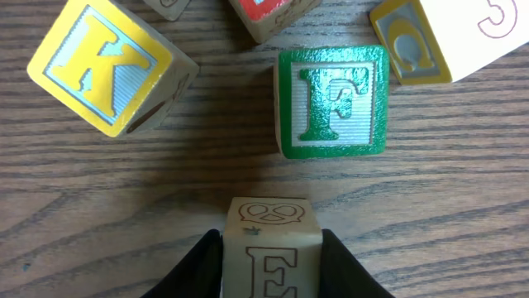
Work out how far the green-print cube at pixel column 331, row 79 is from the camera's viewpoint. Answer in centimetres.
7.0 cm
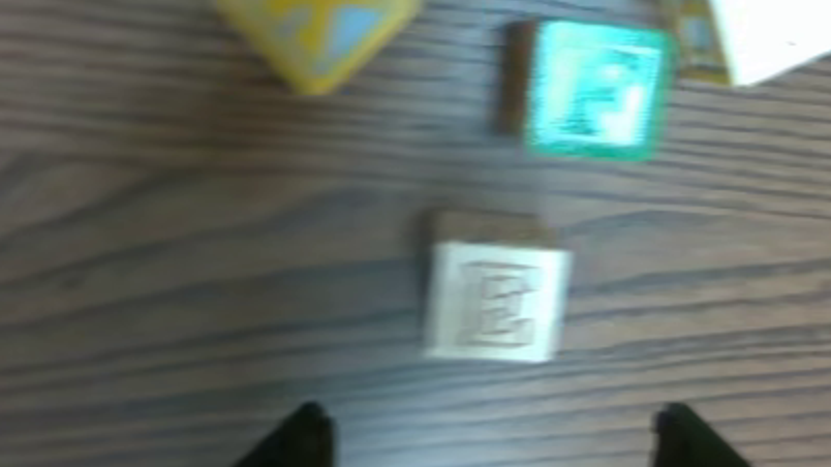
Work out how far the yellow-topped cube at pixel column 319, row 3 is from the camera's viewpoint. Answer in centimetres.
13.7 cm
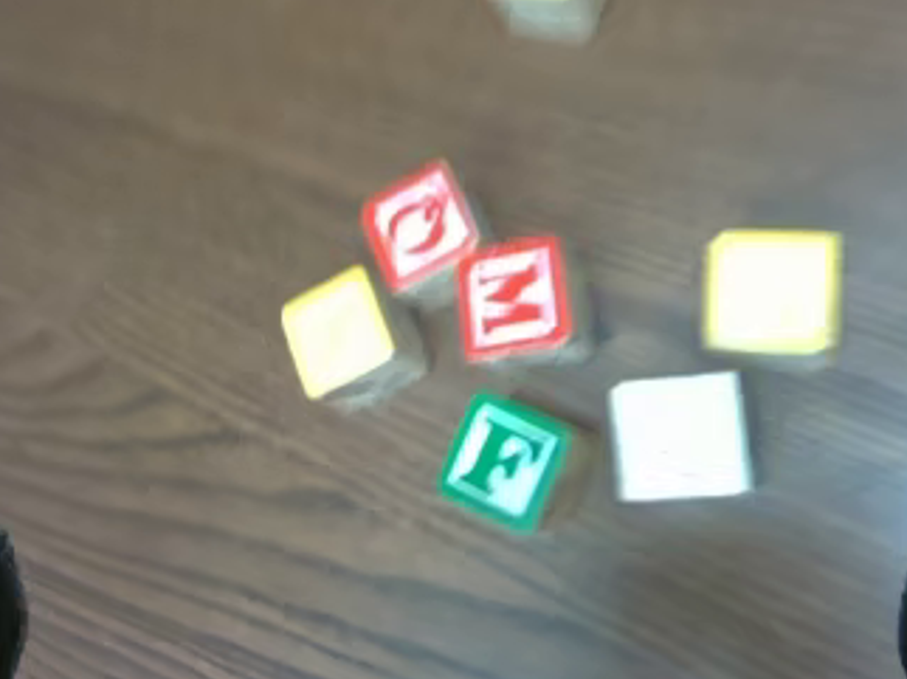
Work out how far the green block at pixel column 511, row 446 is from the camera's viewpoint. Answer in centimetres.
24.2 cm
